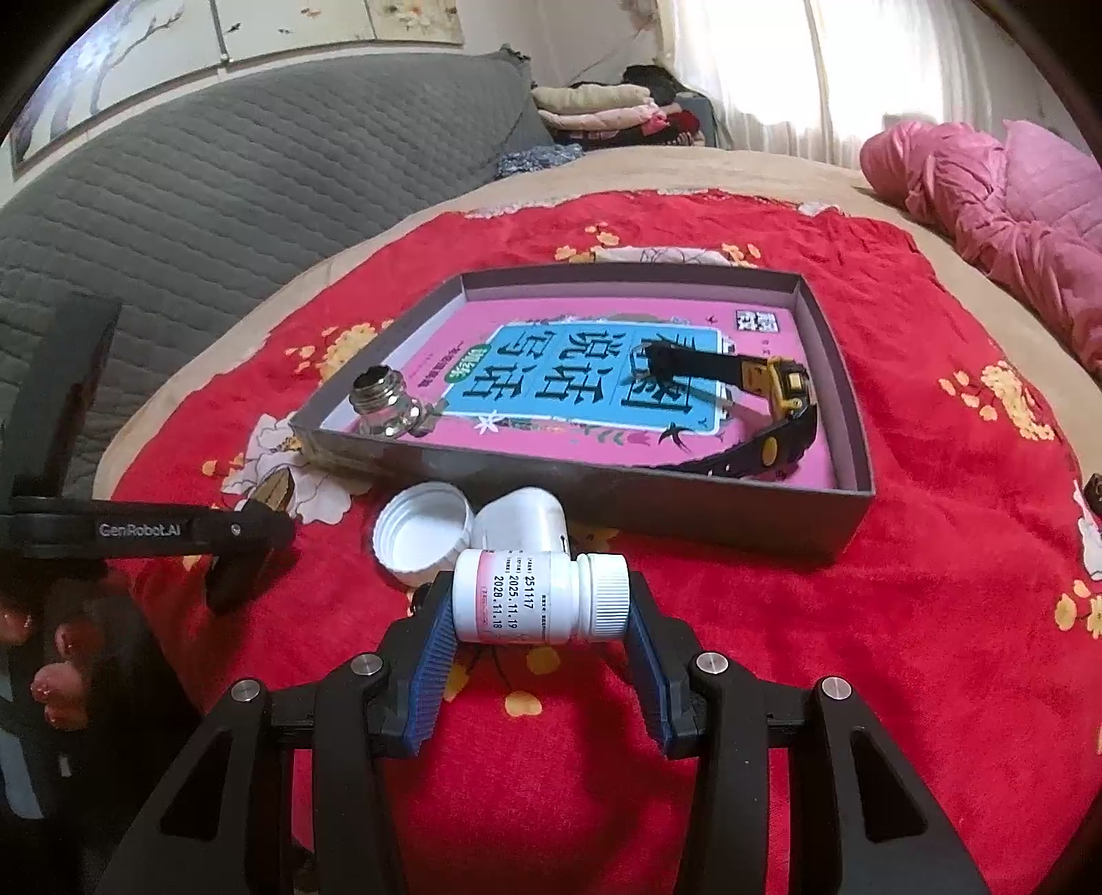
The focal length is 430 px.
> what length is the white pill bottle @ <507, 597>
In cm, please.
4.5 cm
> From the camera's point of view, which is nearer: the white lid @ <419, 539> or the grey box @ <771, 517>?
The grey box
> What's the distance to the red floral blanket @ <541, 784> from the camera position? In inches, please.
4.2 in
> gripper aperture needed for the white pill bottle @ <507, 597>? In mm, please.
24 mm
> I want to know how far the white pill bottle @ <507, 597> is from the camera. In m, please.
0.103 m
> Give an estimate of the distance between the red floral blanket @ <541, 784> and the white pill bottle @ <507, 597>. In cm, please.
6.8 cm
